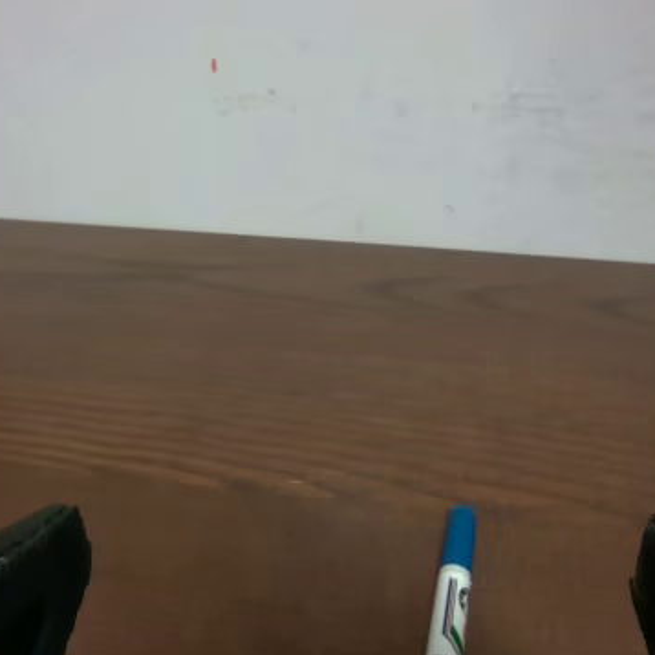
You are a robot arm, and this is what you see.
If the gripper slid straight sideways into the blue marker at (454, 577), which side of the blue marker at (454, 577), as the camera sees it, would not take the hit, right or left?
[A] left
[B] right
B

If a plan requires the blue marker at (454, 577) to be right of the gripper in the camera view, is that requirement met?
[A] no
[B] yes
B

Suppose the blue cap at (461, 518) gets flicked horizontally so it crosses the whole picture before leaving. Does it go left or right?
[A] left
[B] right
A

